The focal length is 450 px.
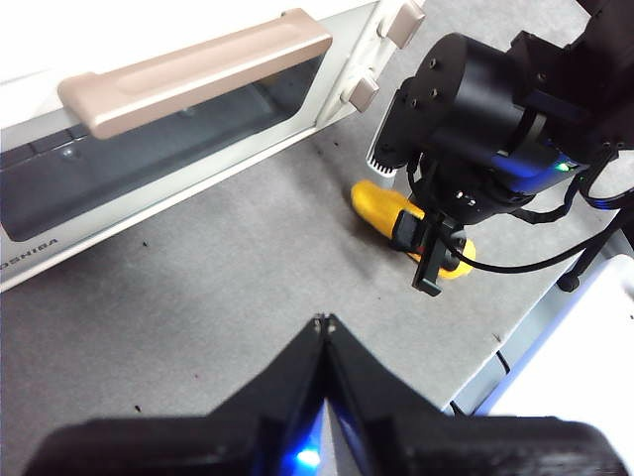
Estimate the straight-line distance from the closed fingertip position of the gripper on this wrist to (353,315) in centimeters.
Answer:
27.6

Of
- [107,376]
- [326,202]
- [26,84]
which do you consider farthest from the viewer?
[326,202]

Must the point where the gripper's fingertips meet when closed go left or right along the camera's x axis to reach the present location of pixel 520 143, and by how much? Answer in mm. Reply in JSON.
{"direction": "right", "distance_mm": 109}

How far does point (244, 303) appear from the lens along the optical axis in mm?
367

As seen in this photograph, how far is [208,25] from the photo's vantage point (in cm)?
20.9

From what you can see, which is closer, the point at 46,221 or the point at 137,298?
the point at 46,221

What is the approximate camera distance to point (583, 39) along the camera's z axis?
0.794 ft

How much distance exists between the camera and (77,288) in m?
0.33

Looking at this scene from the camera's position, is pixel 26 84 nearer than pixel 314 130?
Yes

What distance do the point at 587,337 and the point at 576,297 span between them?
0.04 meters

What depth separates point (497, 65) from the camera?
0.803 ft

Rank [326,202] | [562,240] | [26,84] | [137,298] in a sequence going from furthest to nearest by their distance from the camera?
[562,240], [326,202], [137,298], [26,84]

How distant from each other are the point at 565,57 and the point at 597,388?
1.161 feet

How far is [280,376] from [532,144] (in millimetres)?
220

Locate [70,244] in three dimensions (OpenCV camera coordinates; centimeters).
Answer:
(-17.2, 0.4, 30.6)

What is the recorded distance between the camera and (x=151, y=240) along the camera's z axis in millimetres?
364

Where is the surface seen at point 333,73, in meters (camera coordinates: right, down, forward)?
(0.007, -0.129, 0.354)

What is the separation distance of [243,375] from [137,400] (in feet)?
0.24

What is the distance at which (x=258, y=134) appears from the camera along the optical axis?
1.178 feet

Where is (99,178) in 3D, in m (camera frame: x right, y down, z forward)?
(-0.153, -0.040, 0.308)

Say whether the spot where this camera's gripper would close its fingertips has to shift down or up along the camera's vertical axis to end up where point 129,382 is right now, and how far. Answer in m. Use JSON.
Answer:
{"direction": "down", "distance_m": 0.071}

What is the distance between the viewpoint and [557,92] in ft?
0.76

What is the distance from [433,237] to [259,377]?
0.28m

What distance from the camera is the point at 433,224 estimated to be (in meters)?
0.35

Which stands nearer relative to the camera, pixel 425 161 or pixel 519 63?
pixel 519 63

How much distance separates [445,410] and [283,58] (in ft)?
1.01

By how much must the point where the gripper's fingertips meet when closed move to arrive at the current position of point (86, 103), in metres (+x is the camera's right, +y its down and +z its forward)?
(-0.094, -0.082, 0.053)
